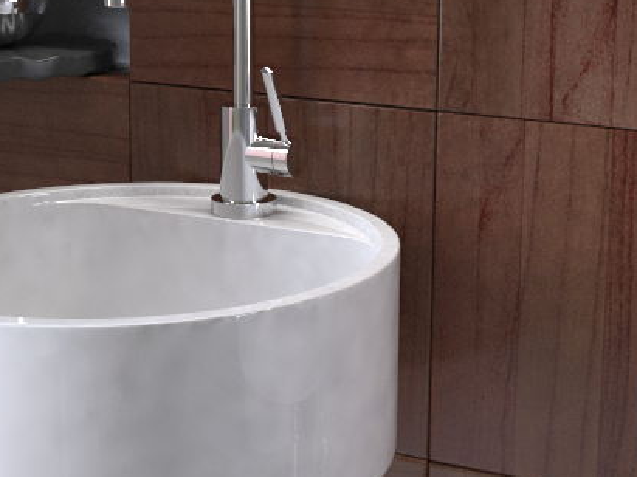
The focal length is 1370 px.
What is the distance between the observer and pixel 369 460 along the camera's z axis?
1030 mm

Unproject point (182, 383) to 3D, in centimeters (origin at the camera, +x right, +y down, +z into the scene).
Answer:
(-9, 9, 91)

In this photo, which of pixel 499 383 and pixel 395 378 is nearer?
pixel 395 378

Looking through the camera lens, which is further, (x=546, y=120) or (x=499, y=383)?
(x=499, y=383)

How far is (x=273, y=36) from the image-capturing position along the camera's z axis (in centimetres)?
123

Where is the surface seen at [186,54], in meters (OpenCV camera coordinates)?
(-0.12, -0.17, 1.28)

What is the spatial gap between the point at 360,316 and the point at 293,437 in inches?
3.8

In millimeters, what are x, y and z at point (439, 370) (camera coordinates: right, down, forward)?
(107, 117, 1221)

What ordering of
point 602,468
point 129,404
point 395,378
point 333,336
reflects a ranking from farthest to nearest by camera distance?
1. point 602,468
2. point 395,378
3. point 333,336
4. point 129,404

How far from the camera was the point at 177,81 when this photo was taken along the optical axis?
1.29 metres

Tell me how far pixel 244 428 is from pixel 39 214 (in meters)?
0.40

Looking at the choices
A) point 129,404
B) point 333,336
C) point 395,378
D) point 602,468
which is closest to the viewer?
point 129,404

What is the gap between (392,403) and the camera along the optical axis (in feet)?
3.51

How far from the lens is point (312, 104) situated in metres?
1.22

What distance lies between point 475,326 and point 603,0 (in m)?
0.31

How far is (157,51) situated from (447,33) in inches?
11.6

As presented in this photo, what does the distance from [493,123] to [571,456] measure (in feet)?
0.96

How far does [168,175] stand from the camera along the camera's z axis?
4.32 feet

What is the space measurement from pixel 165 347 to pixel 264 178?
1.10 feet

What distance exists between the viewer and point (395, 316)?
3.48 ft

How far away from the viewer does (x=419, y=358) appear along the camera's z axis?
1228mm

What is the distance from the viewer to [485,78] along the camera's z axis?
114 cm
